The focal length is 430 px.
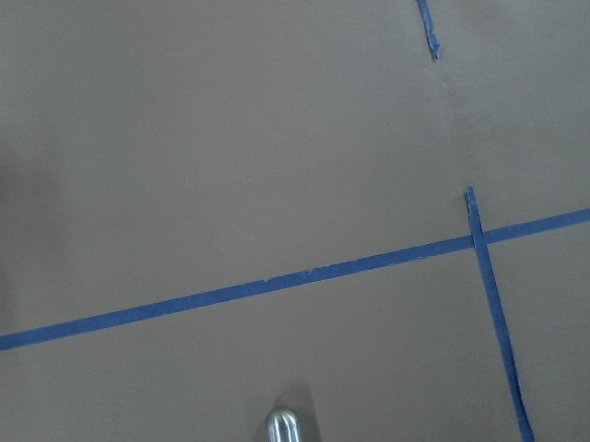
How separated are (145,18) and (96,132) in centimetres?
9.6

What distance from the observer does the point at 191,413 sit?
0.992 feet

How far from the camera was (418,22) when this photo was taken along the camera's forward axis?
34.6 centimetres

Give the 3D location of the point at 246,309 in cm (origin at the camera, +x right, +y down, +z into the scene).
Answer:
(-3.6, 6.3, 31.3)

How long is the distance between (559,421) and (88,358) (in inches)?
13.71

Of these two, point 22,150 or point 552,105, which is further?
point 552,105

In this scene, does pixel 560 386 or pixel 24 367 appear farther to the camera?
pixel 560 386

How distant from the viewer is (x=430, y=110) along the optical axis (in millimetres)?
339

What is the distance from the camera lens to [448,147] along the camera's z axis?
0.337 meters

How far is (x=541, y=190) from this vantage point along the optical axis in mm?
338

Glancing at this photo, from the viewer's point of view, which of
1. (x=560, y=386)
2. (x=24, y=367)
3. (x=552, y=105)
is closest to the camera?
(x=24, y=367)

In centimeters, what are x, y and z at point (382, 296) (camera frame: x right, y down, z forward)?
(6.5, 5.4, 32.1)

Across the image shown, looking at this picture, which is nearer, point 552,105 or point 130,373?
point 130,373

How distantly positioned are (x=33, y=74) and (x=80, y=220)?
11.7 centimetres

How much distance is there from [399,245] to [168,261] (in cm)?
17.3

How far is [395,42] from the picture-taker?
13.51 inches

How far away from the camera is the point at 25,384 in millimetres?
296

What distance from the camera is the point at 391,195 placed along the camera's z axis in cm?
32.9

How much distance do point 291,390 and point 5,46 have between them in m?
0.333

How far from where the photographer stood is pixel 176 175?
319 millimetres

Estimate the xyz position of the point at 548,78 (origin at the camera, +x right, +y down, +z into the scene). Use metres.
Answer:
(0.206, -0.118, 0.349)

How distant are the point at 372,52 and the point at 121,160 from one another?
8.34 inches

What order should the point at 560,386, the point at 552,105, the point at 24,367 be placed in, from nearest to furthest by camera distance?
the point at 24,367 → the point at 560,386 → the point at 552,105
